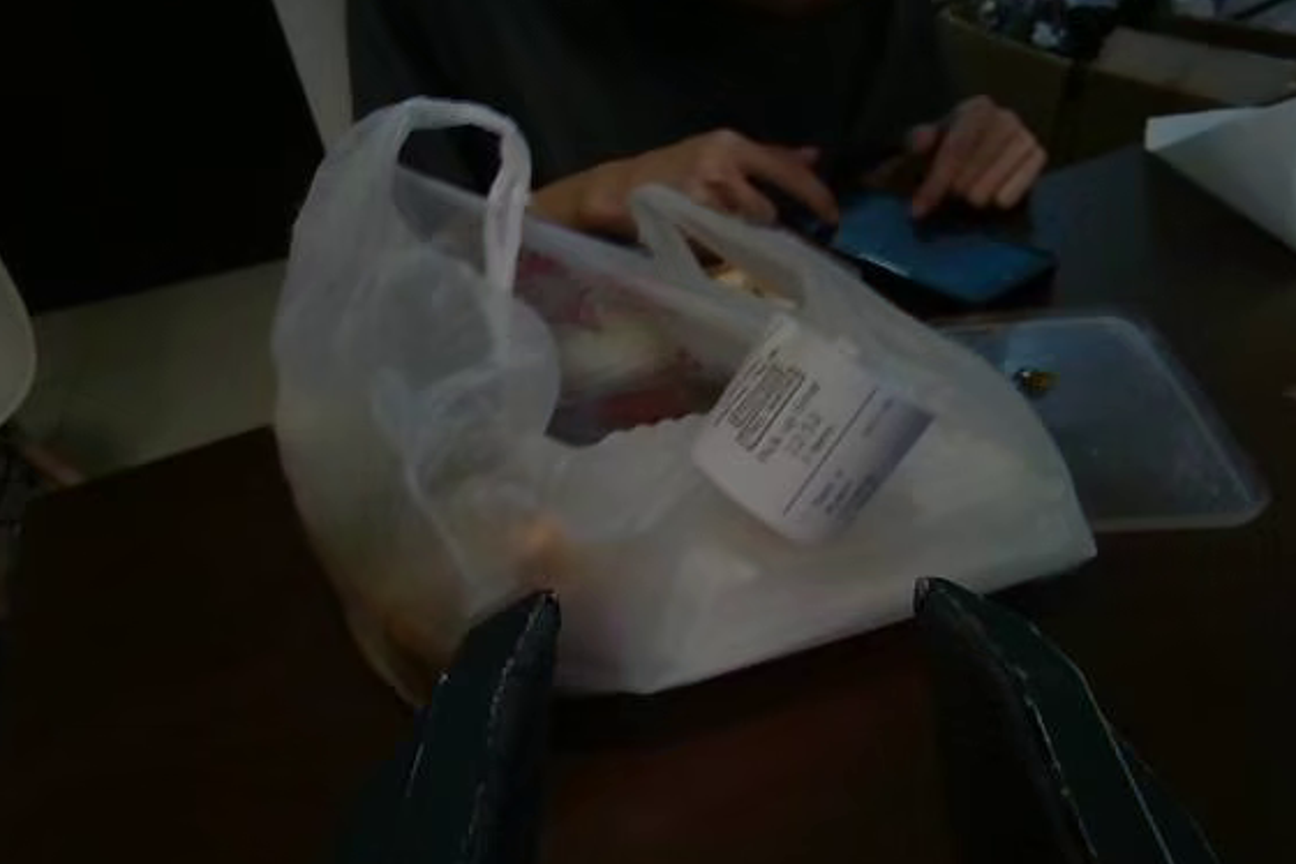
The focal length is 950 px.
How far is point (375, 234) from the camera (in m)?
0.313
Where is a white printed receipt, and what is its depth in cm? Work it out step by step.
Location: (805, 433)
Endpoints: (749, 512), (859, 363)
Size in pixels = sqrt((859 - 749)^2 + (512 - 363)^2) = 185 px
Real size: about 5.3 cm
Depth = focal length * real size / size in pixels = 950 * 5.3 / 185 = 27.2 cm
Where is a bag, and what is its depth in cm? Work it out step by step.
Location: (430, 303)
Endpoints: (285, 470), (874, 295)
Size in pixels = sqrt((874 - 285)^2 + (470 - 295)^2) = 614 px
Real size: about 21.0 cm
Depth = focal length * real size / size in pixels = 950 * 21.0 / 614 = 32.5 cm
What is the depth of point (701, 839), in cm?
28.0
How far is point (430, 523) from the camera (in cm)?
27.6
